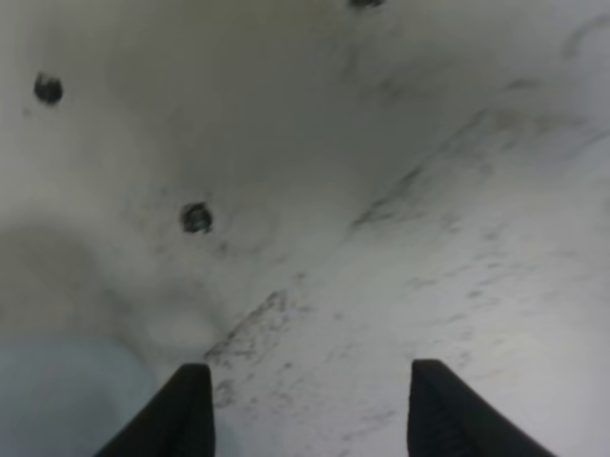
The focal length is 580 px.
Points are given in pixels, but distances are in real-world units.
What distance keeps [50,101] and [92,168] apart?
24 mm

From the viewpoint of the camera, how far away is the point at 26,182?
7.57 inches

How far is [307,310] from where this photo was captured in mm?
187

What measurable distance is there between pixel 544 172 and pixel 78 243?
0.148 meters

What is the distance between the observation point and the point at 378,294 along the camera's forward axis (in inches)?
7.14

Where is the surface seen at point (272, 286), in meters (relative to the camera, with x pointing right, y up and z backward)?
(-0.012, -0.017, -0.187)

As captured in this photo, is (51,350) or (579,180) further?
(51,350)

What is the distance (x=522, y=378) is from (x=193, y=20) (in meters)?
0.146

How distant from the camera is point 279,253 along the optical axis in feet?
0.602

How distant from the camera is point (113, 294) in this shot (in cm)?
19.8

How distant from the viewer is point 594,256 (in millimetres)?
166

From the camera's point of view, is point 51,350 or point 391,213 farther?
point 51,350

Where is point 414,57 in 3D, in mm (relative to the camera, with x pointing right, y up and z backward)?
(29, 48, -160)

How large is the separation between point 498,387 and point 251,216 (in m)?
0.094

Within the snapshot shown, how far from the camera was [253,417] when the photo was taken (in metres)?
0.202

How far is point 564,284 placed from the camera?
17.0 cm

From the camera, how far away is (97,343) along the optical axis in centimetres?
20.5

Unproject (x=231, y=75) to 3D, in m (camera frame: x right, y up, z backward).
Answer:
(-0.023, 0.046, -0.170)

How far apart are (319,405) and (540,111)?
115 millimetres

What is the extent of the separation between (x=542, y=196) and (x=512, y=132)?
2.0 centimetres
